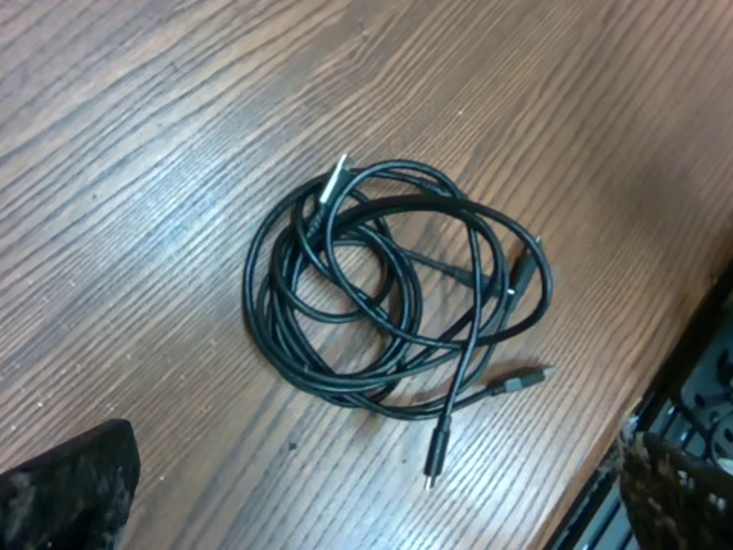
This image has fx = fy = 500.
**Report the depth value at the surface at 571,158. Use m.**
0.323 m.

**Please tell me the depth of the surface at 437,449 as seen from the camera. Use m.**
0.237 m.

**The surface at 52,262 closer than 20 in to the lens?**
Yes.

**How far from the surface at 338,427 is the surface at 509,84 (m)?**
0.233 m.

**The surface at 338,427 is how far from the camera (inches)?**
10.6 in.

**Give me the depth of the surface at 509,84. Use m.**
0.311 m.

